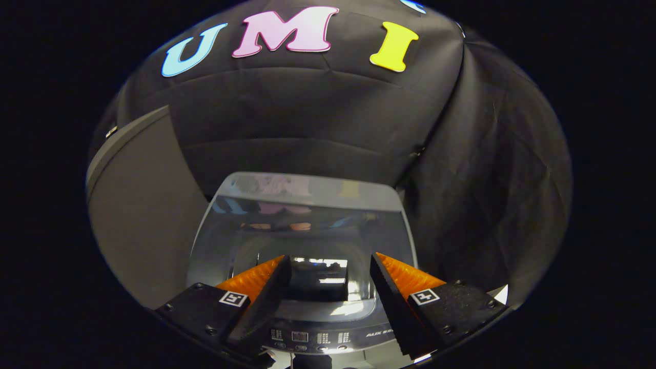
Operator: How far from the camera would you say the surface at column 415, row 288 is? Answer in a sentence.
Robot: The camera is 77 millimeters from the surface at column 415, row 288.
